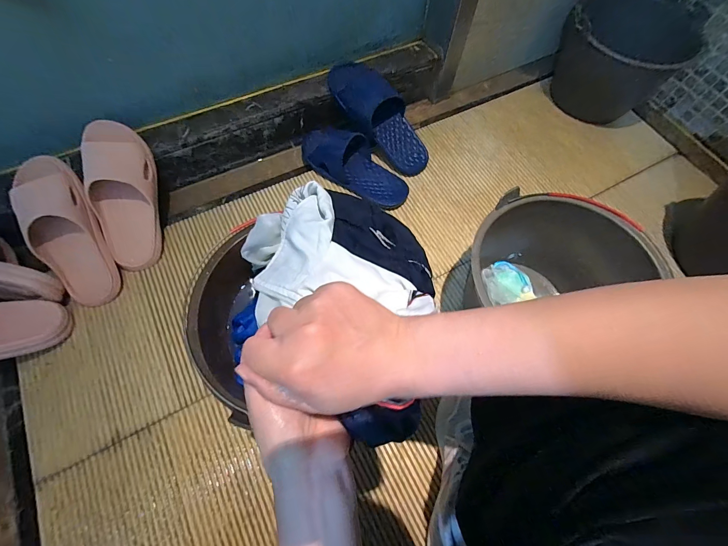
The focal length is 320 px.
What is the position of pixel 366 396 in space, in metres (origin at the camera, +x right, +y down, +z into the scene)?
(0.001, 0.077, 0.204)

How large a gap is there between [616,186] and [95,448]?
110.9 cm

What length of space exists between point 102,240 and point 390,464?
615 millimetres

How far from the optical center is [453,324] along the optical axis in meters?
0.200

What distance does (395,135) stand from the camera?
71.3 cm

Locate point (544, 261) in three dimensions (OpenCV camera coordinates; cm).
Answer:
(34.0, -2.2, 61.0)

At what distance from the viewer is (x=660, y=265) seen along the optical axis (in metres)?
0.459

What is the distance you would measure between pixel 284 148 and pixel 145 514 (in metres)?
0.699

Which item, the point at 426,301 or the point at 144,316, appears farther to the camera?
the point at 144,316

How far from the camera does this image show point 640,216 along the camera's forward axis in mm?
704

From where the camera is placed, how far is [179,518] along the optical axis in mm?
459

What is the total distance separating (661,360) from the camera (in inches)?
6.03

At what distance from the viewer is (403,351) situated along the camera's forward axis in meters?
0.204

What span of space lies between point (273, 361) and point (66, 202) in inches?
22.73

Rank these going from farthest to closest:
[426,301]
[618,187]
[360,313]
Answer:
[618,187] → [426,301] → [360,313]

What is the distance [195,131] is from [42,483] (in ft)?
2.020

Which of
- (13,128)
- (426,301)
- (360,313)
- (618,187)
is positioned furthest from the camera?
(618,187)

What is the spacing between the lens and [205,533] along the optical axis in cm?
45.2

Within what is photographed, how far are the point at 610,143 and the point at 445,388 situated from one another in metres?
0.881

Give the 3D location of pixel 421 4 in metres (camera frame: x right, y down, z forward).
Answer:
(0.121, -0.562, 0.677)

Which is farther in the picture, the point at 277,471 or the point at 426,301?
the point at 426,301

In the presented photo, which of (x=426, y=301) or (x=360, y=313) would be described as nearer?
(x=360, y=313)

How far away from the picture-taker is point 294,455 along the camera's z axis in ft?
0.698
